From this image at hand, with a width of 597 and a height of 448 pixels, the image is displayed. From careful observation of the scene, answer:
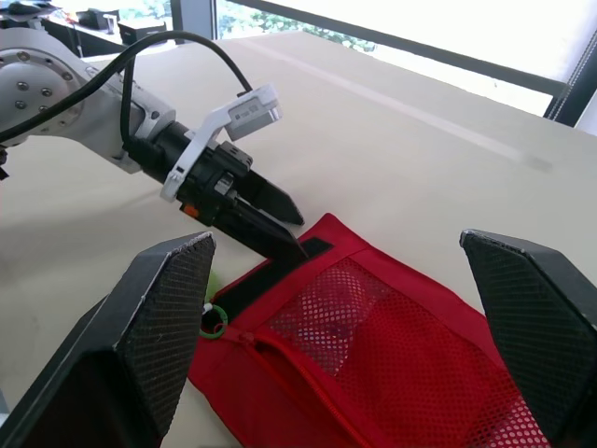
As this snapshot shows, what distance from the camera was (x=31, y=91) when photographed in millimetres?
228

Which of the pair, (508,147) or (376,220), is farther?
(508,147)

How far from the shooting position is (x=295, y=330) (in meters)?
0.251

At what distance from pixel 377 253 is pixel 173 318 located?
0.257 meters

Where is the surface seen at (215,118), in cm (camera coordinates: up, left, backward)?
(7.6, 6.1, -26.1)

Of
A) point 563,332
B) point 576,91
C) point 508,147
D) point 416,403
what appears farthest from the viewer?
point 576,91

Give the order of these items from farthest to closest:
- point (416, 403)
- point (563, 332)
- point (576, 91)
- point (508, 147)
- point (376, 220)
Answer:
point (576, 91) → point (508, 147) → point (376, 220) → point (416, 403) → point (563, 332)

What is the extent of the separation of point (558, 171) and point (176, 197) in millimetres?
472

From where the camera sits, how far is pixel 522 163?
474 millimetres

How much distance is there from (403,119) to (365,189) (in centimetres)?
20.7

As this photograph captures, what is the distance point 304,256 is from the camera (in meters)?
0.302

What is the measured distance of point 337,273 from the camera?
29.1 centimetres

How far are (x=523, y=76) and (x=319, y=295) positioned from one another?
2.334 ft

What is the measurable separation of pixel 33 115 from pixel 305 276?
21.7 centimetres

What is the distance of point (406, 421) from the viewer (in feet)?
0.684

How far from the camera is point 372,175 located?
417 millimetres

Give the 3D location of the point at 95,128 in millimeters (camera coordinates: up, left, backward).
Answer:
(70, 149, -264)

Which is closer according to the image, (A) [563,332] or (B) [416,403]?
(A) [563,332]

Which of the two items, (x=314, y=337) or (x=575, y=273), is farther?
(x=314, y=337)

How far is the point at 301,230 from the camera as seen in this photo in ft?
1.106

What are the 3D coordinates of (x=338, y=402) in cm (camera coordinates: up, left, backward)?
(-10.4, -2.2, -21.3)

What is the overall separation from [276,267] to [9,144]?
0.691 feet

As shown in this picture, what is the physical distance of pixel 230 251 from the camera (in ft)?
1.014
